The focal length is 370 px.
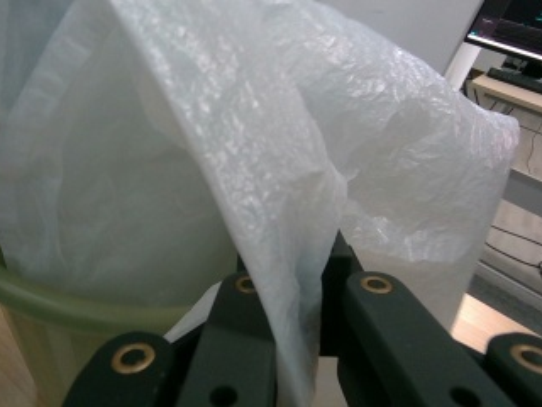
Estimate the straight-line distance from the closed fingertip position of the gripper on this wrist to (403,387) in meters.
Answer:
0.063

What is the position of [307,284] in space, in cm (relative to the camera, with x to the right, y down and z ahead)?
(0.8, 1.7, 8.0)

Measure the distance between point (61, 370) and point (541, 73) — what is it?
1887mm

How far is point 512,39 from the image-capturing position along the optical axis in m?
1.481

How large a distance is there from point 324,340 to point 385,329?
25 millimetres

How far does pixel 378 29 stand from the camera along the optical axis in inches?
64.90

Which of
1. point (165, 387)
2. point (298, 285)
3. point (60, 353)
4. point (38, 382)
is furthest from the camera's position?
point (38, 382)

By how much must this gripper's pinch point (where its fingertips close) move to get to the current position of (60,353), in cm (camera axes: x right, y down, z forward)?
(-10.7, 6.6, 6.1)

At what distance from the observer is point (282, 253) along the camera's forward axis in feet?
0.249

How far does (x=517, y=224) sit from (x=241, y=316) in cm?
245.6

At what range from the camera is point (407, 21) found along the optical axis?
1.578m

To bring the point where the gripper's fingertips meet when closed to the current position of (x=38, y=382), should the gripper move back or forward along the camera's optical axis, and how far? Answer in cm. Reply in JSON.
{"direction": "forward", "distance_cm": 11.7}

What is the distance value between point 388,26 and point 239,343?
72.04 inches

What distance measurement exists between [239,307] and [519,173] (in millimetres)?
1924

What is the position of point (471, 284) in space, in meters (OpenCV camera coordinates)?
(0.840, 0.338, 1.567)

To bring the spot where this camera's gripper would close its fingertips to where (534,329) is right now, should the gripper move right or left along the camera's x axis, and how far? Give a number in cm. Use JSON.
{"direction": "right", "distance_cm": 99.9}

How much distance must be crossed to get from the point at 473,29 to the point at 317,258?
5.895 feet

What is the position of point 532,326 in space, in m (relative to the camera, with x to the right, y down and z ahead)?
(1.008, 0.474, 1.447)

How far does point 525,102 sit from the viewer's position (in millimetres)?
1260

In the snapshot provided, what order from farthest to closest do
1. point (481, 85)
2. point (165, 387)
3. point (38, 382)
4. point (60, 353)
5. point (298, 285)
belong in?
point (481, 85) → point (38, 382) → point (60, 353) → point (298, 285) → point (165, 387)

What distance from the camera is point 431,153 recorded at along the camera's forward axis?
0.452 ft

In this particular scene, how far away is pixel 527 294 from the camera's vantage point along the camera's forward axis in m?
1.604

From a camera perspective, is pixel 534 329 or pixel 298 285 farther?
pixel 534 329

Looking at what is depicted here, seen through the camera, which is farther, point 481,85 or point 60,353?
point 481,85

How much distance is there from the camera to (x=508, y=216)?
2.157 meters

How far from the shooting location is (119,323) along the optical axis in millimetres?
130

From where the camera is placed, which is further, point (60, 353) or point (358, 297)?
point (60, 353)
